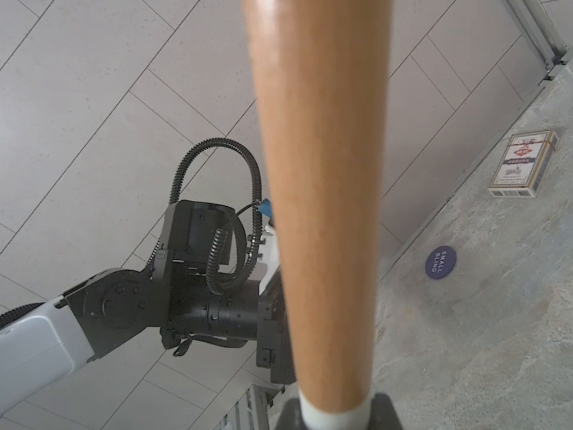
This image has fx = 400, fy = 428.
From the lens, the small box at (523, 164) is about 53.6 cm away.
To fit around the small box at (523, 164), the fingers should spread 5.9 cm.
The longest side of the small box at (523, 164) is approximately 9.5 cm.
